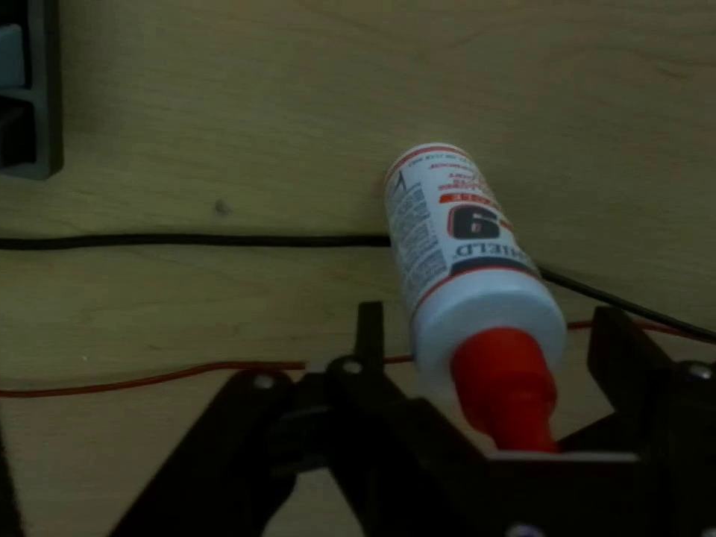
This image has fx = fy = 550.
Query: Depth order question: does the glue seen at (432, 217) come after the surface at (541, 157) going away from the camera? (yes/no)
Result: no
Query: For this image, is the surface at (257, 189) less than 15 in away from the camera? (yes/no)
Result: yes
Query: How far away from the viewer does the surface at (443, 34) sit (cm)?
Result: approx. 19 cm
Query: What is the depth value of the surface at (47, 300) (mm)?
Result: approx. 251 mm
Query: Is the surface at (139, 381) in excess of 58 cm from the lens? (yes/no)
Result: no
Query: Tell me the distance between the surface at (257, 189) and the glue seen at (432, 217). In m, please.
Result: approx. 0.09 m
